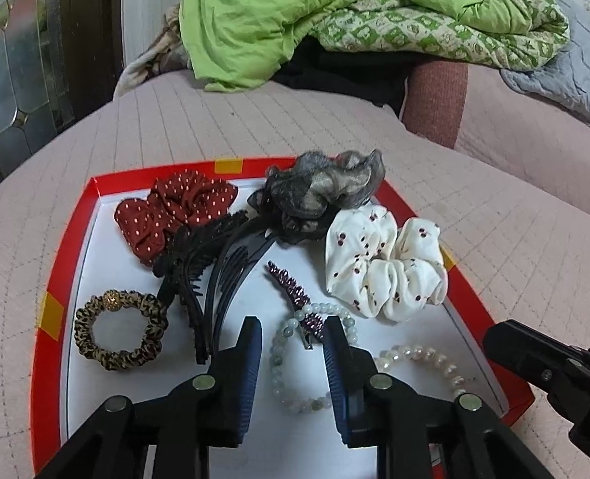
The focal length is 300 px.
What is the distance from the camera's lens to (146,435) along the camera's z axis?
0.060 meters

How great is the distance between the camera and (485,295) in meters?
0.216

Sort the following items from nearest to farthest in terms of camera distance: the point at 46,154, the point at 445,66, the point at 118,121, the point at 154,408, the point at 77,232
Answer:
the point at 154,408
the point at 77,232
the point at 46,154
the point at 118,121
the point at 445,66

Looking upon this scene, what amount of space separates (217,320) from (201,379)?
3.13 inches

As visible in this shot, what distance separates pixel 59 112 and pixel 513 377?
1.026 meters

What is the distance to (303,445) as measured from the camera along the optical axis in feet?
0.388

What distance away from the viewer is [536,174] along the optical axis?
1.485ft

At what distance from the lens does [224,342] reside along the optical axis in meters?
0.153

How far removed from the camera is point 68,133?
352 mm

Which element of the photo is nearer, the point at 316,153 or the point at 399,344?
the point at 399,344

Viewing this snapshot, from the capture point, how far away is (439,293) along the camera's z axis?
0.171m

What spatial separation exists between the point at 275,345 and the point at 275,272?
5.0cm

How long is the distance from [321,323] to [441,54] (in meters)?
0.536

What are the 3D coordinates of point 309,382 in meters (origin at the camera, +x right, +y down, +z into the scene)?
(0.008, 0.076, 0.143)

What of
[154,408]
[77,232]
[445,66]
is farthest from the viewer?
[445,66]

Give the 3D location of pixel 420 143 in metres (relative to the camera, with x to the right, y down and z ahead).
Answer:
(0.212, -0.164, 0.451)

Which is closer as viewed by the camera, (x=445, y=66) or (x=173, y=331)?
(x=173, y=331)

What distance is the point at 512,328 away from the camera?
101mm

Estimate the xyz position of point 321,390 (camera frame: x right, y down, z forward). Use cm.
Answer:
(1.4, 7.9, 14.1)

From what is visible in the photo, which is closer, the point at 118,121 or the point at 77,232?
the point at 77,232

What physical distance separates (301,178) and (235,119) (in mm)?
256

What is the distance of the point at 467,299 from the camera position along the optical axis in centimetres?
17.7

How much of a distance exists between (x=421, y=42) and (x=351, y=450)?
57.8cm
